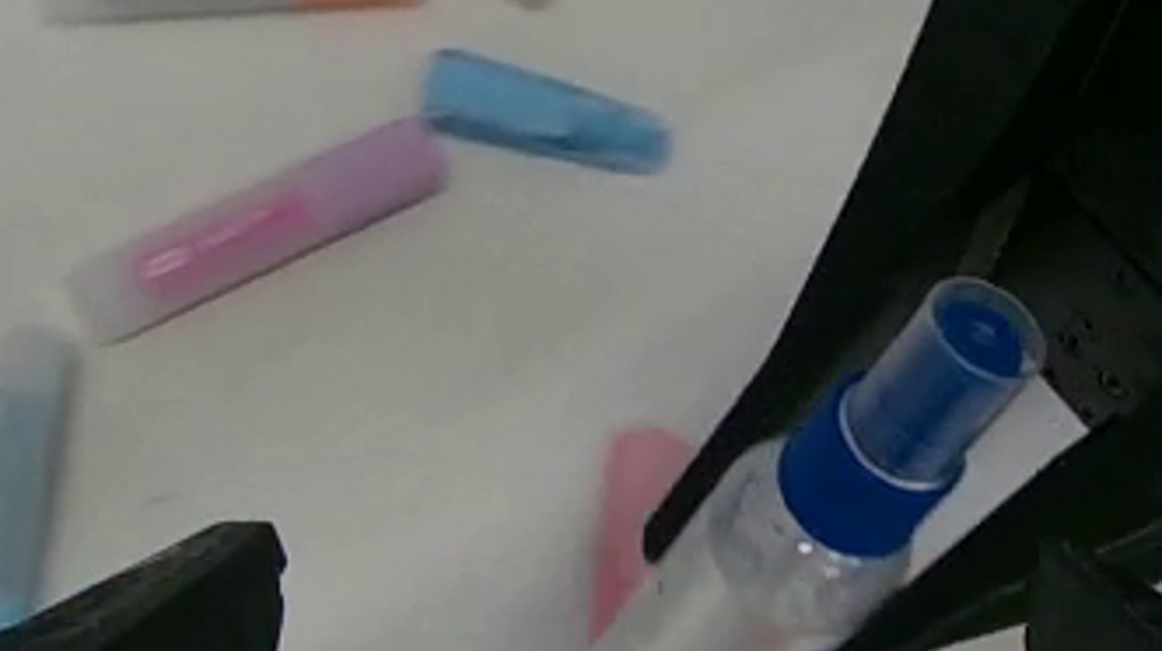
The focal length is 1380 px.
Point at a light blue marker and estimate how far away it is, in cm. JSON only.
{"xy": [36, 365], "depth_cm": 37.3}
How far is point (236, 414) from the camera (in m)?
0.397
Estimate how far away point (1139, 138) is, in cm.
19.5
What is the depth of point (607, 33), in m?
0.483
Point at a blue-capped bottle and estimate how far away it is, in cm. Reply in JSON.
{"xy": [796, 547], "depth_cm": 19.8}
